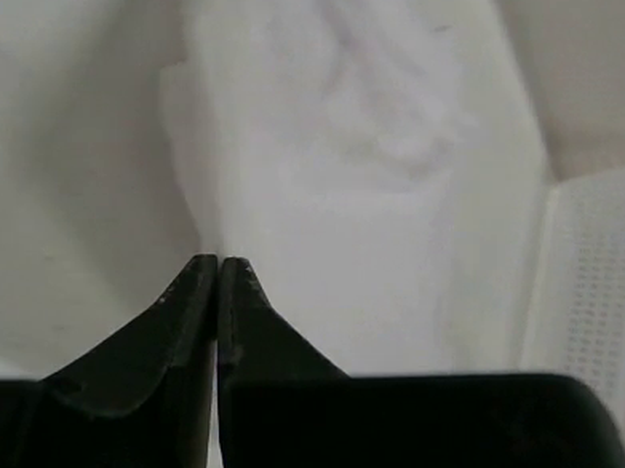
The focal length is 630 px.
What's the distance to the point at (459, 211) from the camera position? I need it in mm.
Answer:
527 mm
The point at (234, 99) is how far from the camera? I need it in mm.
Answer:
275 mm
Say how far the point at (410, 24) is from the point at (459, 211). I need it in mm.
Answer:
169 mm
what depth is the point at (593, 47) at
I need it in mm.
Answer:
636 mm
